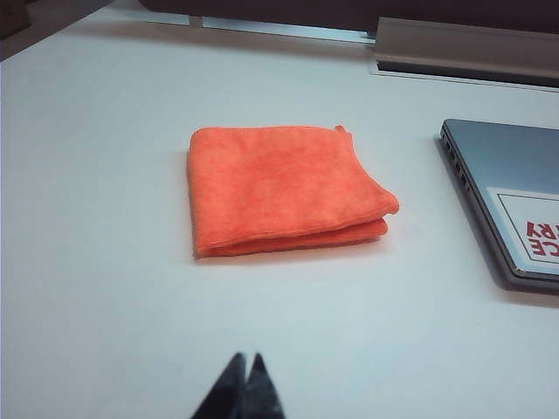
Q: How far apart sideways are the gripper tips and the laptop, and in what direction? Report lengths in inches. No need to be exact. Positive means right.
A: 8
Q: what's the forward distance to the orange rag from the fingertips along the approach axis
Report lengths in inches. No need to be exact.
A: 9
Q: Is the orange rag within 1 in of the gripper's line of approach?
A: no
